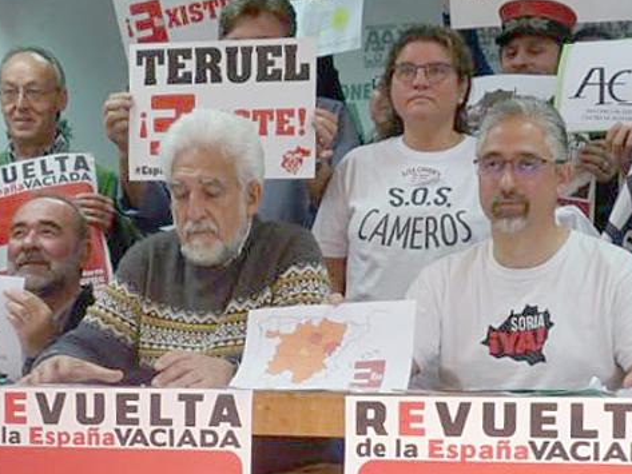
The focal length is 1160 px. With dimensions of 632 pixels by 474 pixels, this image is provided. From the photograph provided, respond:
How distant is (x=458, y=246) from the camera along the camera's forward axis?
2.70m

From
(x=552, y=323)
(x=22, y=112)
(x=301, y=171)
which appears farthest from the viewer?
(x=22, y=112)

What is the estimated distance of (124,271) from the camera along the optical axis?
8.01 ft

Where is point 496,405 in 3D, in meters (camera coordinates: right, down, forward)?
(0.21, 0.19, 1.31)

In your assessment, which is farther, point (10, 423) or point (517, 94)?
point (517, 94)

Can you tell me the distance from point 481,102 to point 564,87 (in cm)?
22

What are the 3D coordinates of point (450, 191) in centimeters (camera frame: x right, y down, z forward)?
(32, -11, 275)

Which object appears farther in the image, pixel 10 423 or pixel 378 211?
pixel 378 211

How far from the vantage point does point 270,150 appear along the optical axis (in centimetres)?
268

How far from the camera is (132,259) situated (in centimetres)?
245

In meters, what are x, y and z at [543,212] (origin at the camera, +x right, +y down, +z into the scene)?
(0.46, -0.05, 2.34)

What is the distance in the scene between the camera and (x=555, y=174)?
2360 mm

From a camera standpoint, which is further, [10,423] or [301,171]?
[301,171]

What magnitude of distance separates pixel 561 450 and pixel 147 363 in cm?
118

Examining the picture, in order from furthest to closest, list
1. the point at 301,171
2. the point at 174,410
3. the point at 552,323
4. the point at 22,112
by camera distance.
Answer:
the point at 22,112 → the point at 301,171 → the point at 552,323 → the point at 174,410

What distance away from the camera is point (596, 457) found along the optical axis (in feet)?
4.17

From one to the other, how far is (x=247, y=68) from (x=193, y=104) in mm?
157

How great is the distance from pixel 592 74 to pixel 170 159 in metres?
1.18

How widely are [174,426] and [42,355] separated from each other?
1.03 metres

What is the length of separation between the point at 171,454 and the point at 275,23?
1.94 metres

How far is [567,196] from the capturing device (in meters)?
2.99

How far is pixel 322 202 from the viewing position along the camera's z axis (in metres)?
2.96

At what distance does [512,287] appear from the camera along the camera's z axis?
7.60 feet
